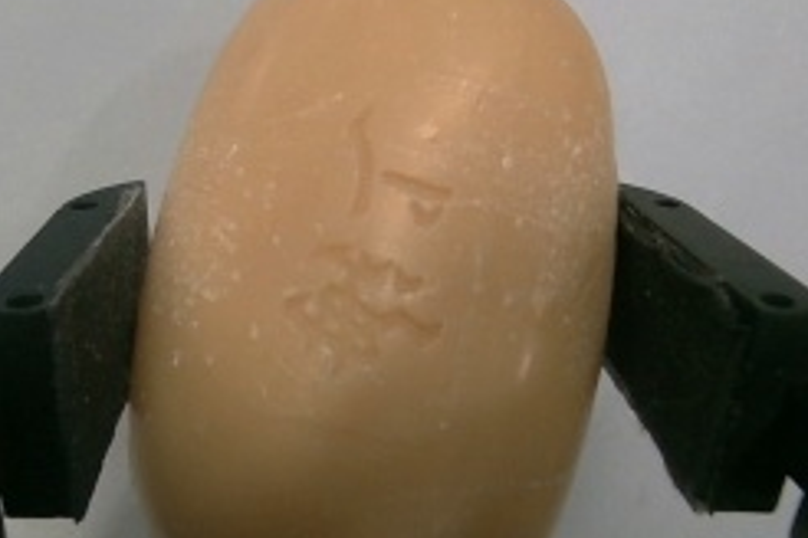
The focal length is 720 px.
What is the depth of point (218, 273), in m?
0.08
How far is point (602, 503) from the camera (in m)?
0.13
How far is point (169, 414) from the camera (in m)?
0.08
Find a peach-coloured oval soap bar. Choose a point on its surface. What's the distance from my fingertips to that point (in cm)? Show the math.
Where the fingertips would meet: at (353, 218), depth ≈ 10.8 cm
Peach-coloured oval soap bar: at (372, 323), depth ≈ 7.6 cm
Ahead = object depth - fingertip depth = 7.6 - 10.8 = -3.2 cm
Right of the fingertips ≈ 0.1 cm
Down from the fingertips ≈ 1.2 cm
Total distance = √(ahead² + right² + down²) = √((-3.2)² + 0.1² + 1.2²) = 3.4 cm
